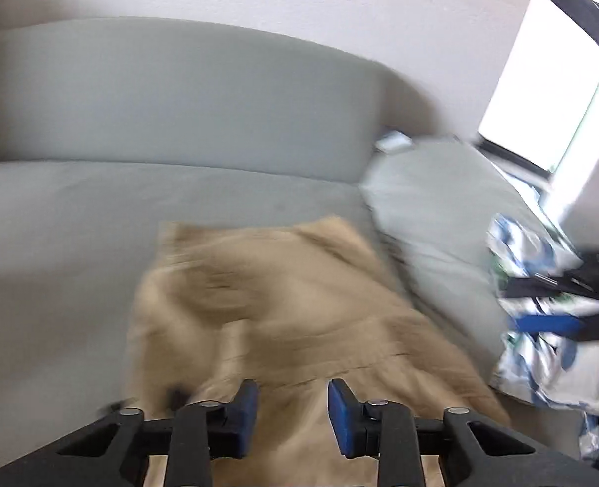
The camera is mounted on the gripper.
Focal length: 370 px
Determine the distance from the spot at (373, 65) to the spot at (496, 146). Report lengths in cm. Answer: 60.0 centimetres
What's the as-the-crow-flies distance from the spot at (12, 106) to the spot at (2, 344)? Report lengths in cm. Answer: 53.9 centimetres
So how far away from us is the spot at (373, 65) in this picture? Report lengths in cm. Answer: 67.4 centimetres
What's the distance from my viewpoint to the spot at (496, 146)? Report lengths in cm. Answer: 103.7 centimetres
The spot at (99, 274) and the spot at (74, 57): distance? Report lengths in cm. Answer: 47.8 centimetres
Please report the distance between the lens and the spot at (211, 26). Report lengths in cm. Answer: 58.6 centimetres
Say which is nearer to the lens: the spot at (99, 274) or the spot at (12, 106). Answer: the spot at (99, 274)
